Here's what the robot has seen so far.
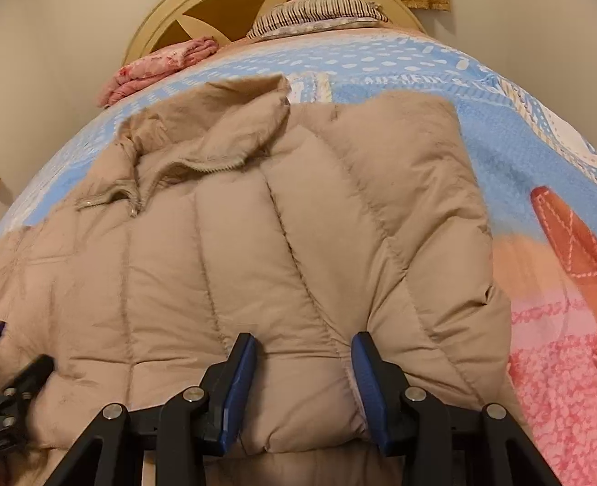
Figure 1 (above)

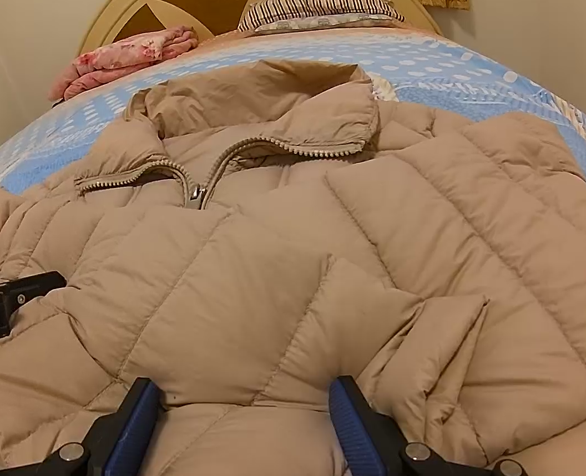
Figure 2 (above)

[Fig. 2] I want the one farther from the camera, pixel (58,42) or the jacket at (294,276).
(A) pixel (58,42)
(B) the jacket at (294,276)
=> A
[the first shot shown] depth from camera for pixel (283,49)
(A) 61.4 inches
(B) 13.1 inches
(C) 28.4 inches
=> C
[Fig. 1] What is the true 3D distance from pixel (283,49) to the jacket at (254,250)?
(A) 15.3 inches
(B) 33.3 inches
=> B
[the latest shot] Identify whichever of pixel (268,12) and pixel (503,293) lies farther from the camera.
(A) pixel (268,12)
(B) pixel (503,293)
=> A
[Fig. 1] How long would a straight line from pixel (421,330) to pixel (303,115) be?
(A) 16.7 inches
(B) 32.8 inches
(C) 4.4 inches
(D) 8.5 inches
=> D
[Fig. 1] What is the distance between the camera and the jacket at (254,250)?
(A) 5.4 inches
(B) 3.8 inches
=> A
